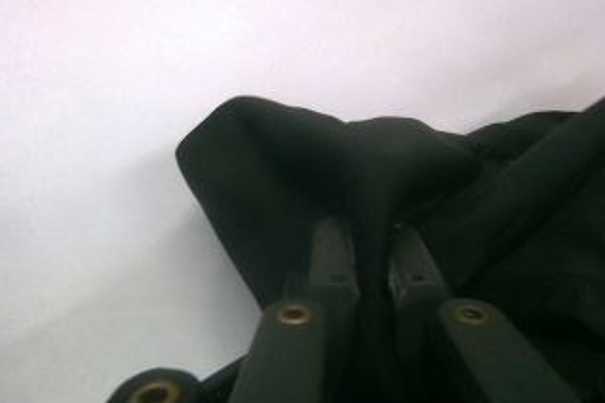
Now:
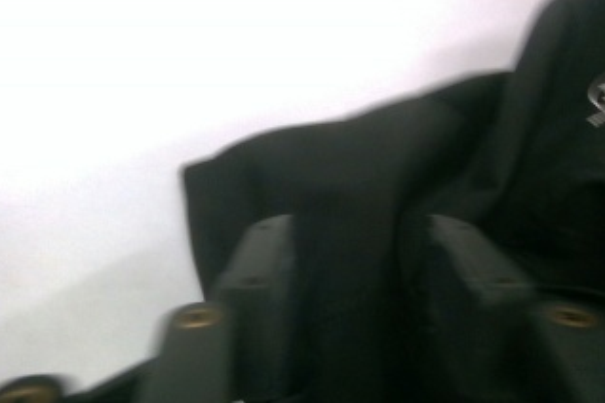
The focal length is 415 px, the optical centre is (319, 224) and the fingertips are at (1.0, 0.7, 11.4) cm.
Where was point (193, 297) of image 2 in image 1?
[202, 312]
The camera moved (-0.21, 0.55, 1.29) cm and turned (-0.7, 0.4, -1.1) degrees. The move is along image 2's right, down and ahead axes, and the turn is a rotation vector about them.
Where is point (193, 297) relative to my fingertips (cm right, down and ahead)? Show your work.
Same point in image 1: (202, 312)
Lens distortion: small
With the camera's turn undone = (202, 312) rotated by (0.7, -0.4, 1.1) degrees = (198, 305)
Parallax in y = 305 - 297 = 8 px, too small to triangulate
Estimated depth ~ 15.0 cm
Right of the camera = (x - centre x) * depth / focal length = (193 - 319) * 15.0 / 415 = -4.6 cm
Down from the camera = (y - centre y) * depth / focal length = (297 - 224) * 15.0 / 415 = 2.6 cm
Offset = (right, down, depth) - fingertips = (-4.6, 2.6, 15.0) - (1.0, 0.7, 11.4) = (-5.6, 1.9, 3.6) cm
Between the fingers? no
